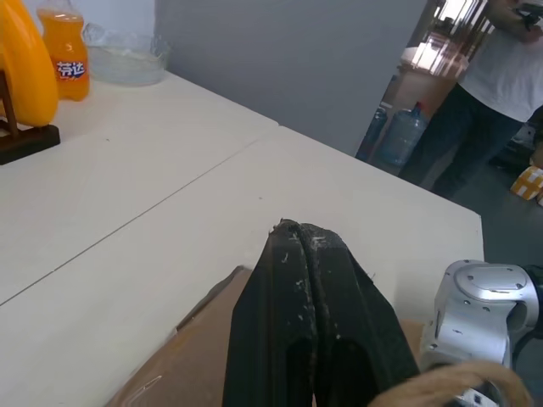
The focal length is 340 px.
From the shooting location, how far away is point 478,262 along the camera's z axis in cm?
28.9

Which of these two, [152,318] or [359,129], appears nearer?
[152,318]

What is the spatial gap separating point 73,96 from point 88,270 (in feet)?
1.271

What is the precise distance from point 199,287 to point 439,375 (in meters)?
0.279

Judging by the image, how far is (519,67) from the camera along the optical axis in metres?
1.075

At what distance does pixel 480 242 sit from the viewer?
0.503m

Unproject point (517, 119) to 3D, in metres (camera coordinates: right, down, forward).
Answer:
(0.866, -0.307, 1.162)

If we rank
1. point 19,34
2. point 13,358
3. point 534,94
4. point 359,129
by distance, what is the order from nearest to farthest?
1. point 13,358
2. point 19,34
3. point 359,129
4. point 534,94

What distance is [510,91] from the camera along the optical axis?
1.118 metres

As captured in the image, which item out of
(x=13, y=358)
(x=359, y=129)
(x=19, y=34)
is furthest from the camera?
(x=359, y=129)

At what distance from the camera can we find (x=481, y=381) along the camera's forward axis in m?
0.076

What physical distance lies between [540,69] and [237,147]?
1.094 meters

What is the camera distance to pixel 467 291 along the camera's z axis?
26.3 cm

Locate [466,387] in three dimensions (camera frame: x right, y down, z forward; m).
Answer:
(0.036, 0.033, 0.060)

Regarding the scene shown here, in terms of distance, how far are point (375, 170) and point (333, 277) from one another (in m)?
0.585

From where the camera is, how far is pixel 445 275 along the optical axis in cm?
29.5

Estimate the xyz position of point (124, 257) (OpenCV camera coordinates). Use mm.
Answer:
(-143, 50, 327)

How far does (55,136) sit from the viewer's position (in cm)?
44.6

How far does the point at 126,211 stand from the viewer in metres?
0.380

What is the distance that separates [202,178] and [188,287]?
188 millimetres

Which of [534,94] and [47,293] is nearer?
[47,293]

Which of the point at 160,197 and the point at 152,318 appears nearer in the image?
the point at 152,318

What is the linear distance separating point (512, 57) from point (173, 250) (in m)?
1.268
